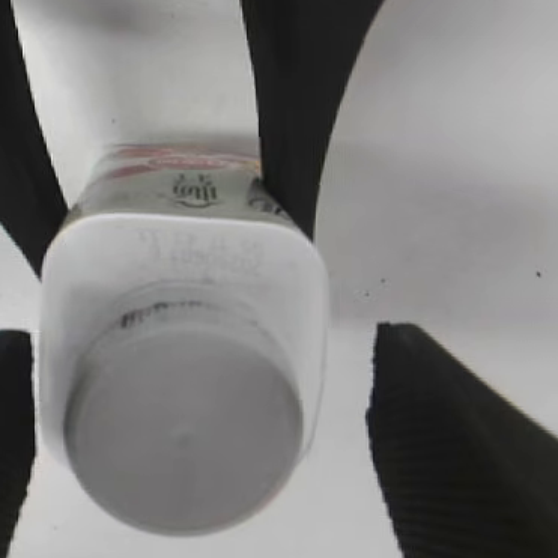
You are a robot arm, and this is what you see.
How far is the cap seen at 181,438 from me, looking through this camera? 4.5 inches
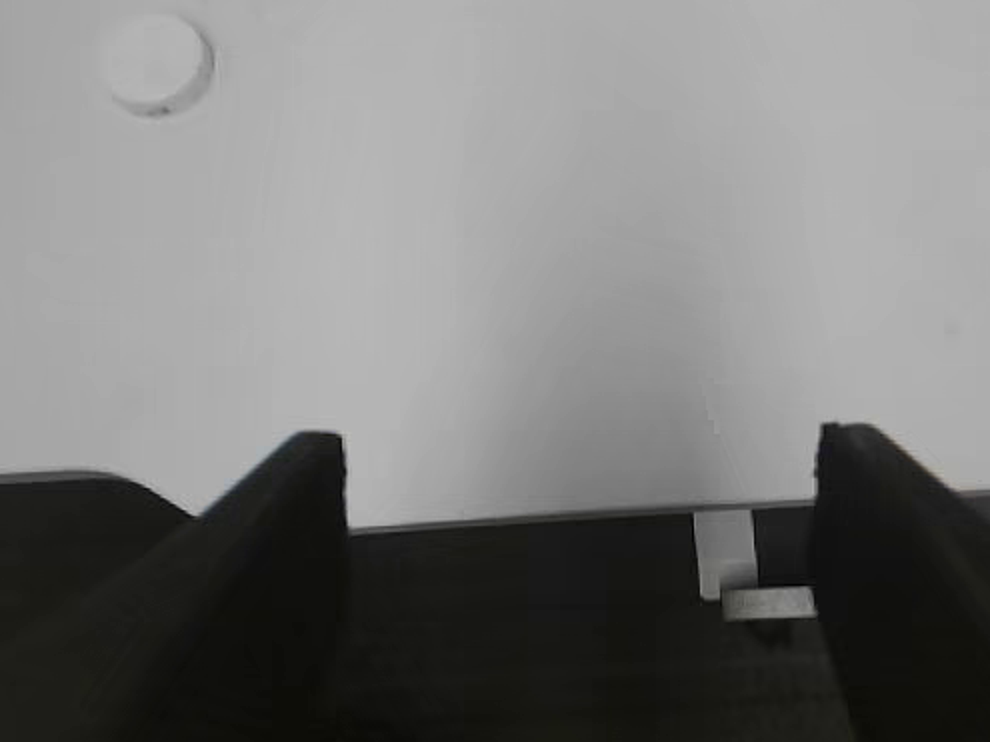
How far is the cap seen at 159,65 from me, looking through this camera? 14.1 inches
